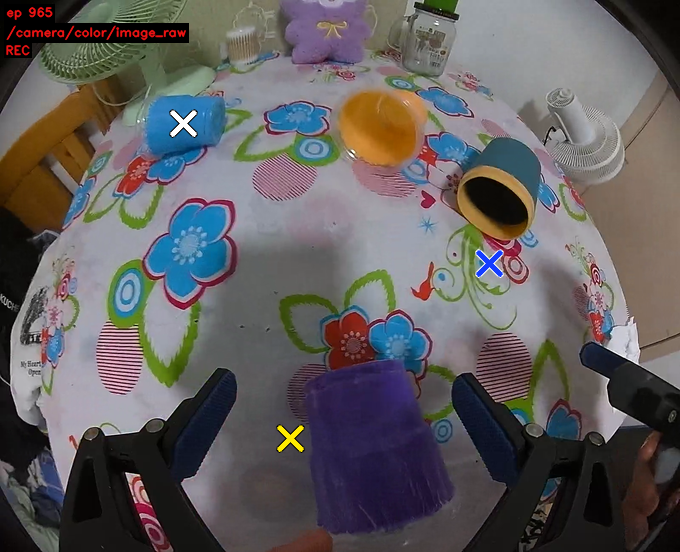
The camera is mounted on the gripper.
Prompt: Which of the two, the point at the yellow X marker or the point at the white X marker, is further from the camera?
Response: the point at the white X marker

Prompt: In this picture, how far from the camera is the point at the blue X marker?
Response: around 186 millimeters

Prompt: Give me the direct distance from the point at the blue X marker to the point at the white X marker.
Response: around 295 millimeters

